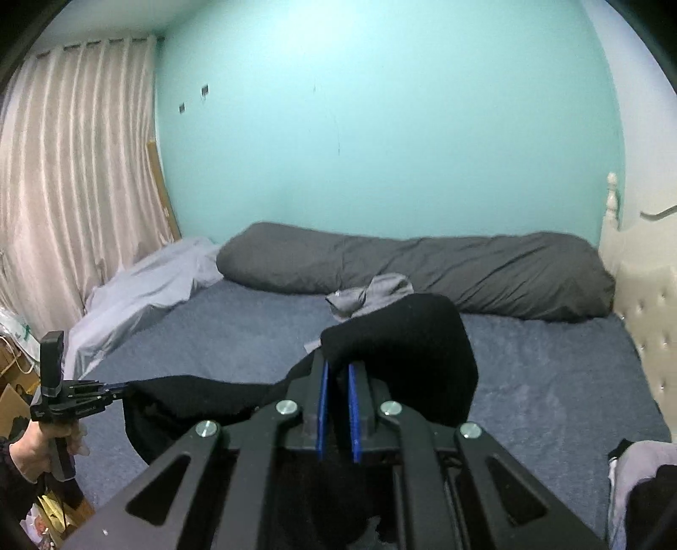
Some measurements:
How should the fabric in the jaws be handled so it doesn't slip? Keep the jaws closed and lift slowly.
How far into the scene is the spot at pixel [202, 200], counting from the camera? That's 1.629 m.
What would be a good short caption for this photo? Gripper lifting cloth over a bed
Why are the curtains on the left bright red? They aren't red; the curtains are a pale beige-pink.
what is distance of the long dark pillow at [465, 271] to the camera I'd say 0.868 m.
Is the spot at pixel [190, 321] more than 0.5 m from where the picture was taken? Yep.
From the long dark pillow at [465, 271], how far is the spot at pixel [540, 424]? Straight line: 0.594 m.
